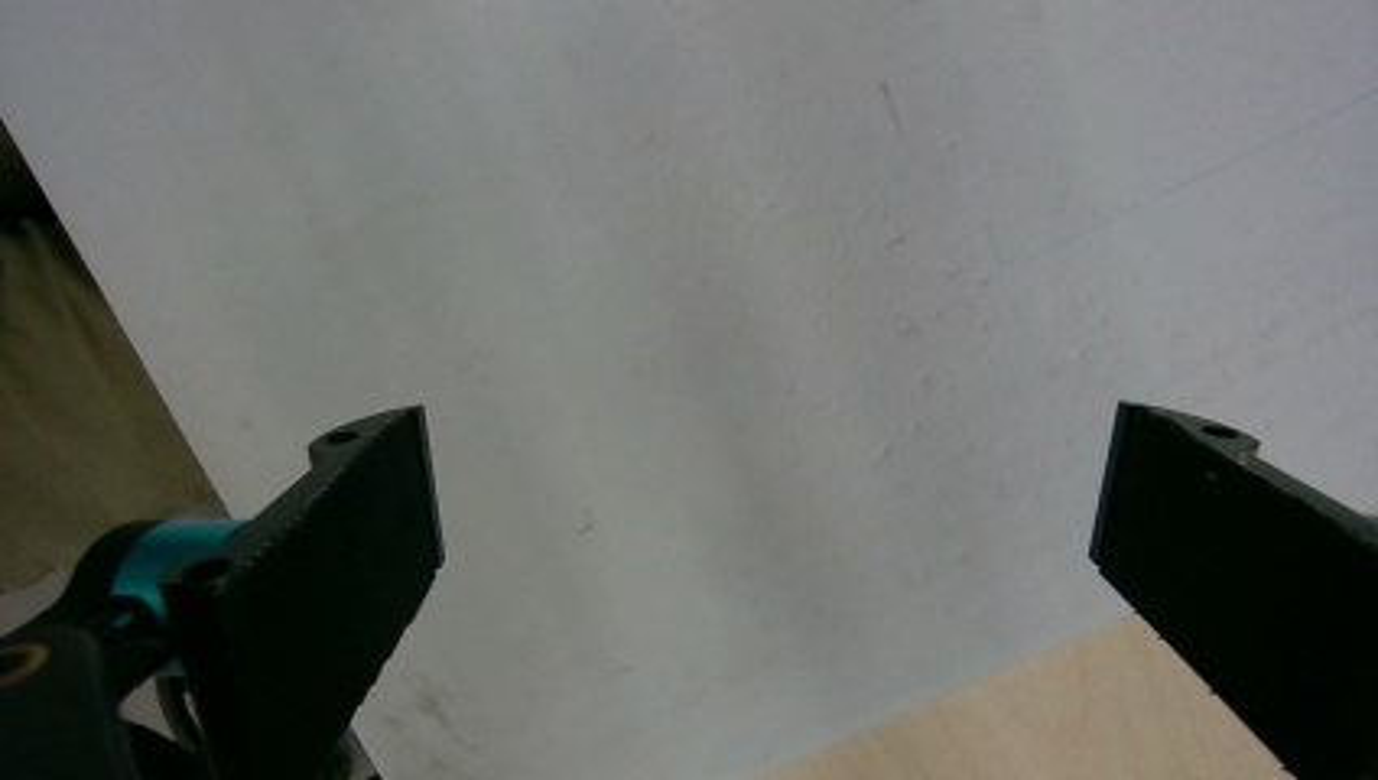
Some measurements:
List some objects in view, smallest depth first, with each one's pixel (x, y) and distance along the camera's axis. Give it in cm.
light wooden board: [771, 362]; 21.6 cm
light wooden board: [1113, 703]; 25.3 cm

